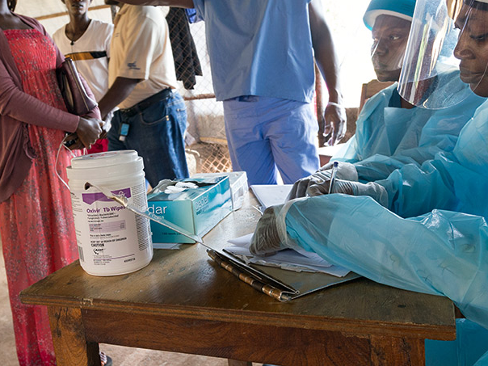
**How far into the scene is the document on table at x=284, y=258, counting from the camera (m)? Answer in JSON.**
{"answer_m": 1.062}

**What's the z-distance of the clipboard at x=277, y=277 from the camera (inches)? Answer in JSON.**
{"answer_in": 39.5}

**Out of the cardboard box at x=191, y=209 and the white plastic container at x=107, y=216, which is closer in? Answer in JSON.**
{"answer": "white plastic container"}

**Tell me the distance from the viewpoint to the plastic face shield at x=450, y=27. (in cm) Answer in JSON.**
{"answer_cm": 107.6}

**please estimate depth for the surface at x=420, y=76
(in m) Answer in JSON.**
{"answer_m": 1.207}

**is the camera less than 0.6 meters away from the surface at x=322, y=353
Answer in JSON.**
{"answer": false}

